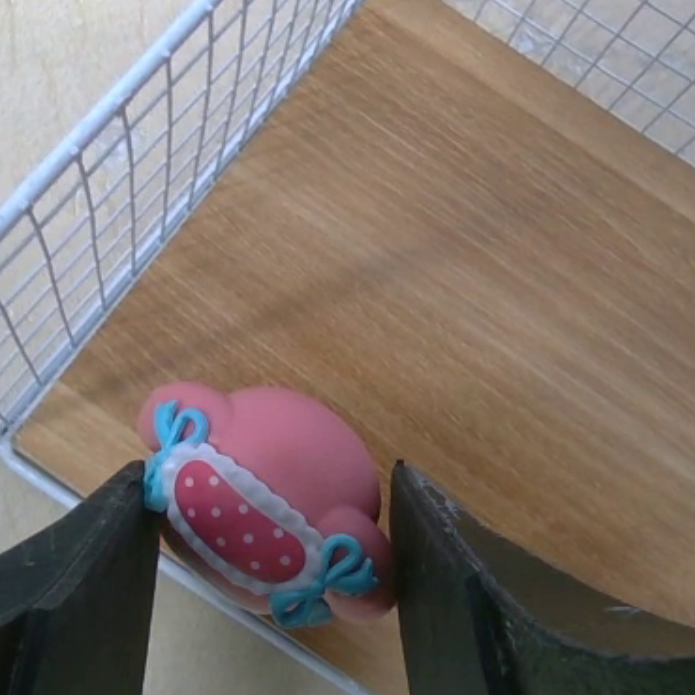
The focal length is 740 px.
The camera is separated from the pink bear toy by 12 cm.
